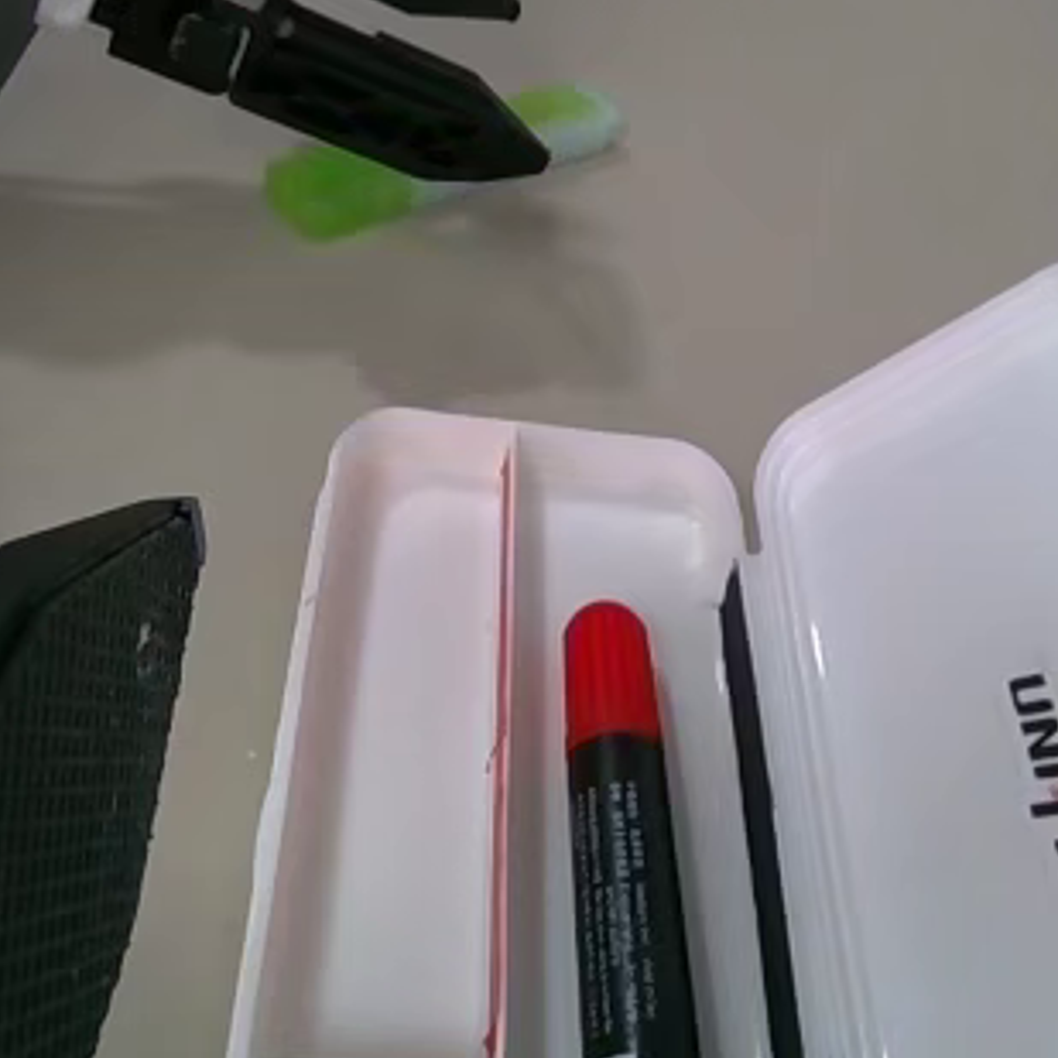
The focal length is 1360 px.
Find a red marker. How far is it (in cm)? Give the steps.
Pixel: (628, 936)
Edges: (576, 930), (682, 920)
Size in the image = √((682 − 576)² + (930 − 920)²) = 106 px
Physical size ≈ 1.7 cm
Depth = focal length × physical size / size in the image = 1360 × 1.7 / 106 = 21.8 cm
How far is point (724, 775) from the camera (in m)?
0.256
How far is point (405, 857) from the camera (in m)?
0.242
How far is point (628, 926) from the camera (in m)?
0.216
